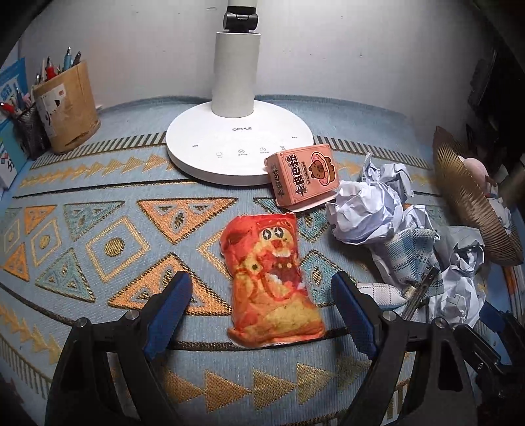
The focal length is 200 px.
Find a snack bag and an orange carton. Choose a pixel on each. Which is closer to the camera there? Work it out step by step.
Snack bag: pixel (274, 309), depth ≈ 9.6 cm
Orange carton: pixel (303, 175), depth ≈ 14.7 cm
Comparison: 9.6 < 14.7
Answer: snack bag
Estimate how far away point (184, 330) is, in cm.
10.1
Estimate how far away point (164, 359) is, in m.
0.088
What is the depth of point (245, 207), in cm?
15.8
